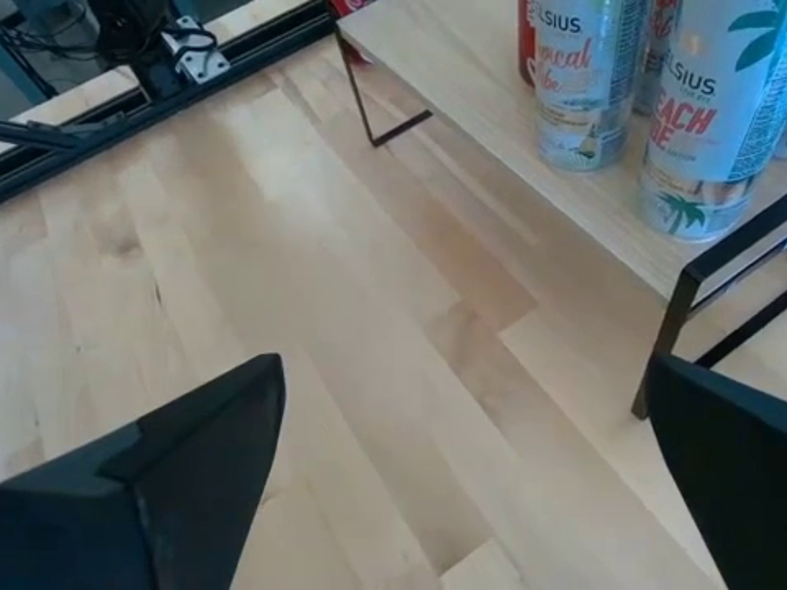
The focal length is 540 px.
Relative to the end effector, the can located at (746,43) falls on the right.
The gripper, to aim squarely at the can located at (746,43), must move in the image up.
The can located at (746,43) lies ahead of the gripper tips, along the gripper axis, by 0.121 metres.
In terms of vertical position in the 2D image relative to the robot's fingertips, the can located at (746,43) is further up.
